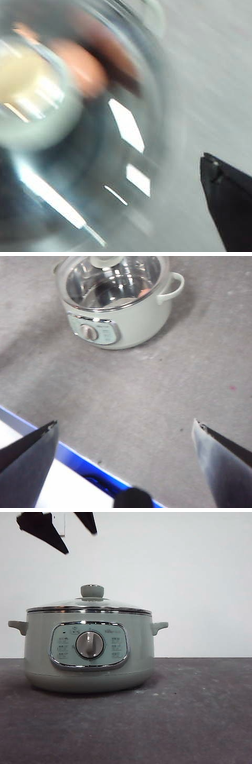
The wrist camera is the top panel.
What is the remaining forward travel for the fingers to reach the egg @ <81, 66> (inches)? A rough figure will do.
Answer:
8 in
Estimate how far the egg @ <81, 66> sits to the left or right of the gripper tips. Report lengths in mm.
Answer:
left: 18 mm
